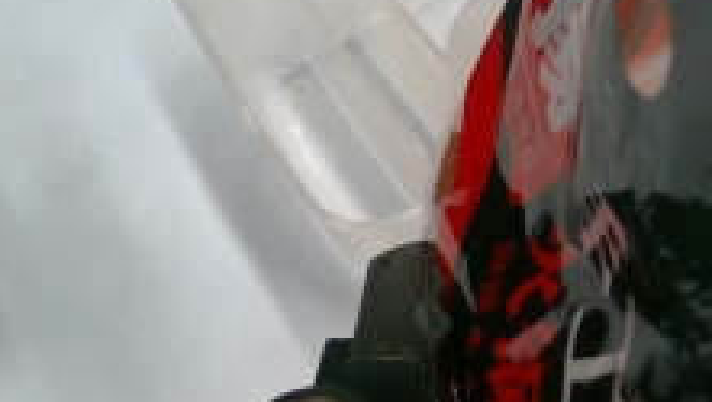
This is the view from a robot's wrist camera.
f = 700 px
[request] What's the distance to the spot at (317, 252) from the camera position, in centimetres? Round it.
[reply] About 27 cm from the camera.
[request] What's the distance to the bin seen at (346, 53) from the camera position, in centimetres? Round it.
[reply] About 32 cm from the camera.
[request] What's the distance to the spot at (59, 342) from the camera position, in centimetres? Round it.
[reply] About 27 cm from the camera.
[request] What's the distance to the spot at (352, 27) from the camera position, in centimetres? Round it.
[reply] About 33 cm from the camera.
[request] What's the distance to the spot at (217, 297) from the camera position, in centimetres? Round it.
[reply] About 27 cm from the camera.
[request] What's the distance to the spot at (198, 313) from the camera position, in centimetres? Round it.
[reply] About 27 cm from the camera.
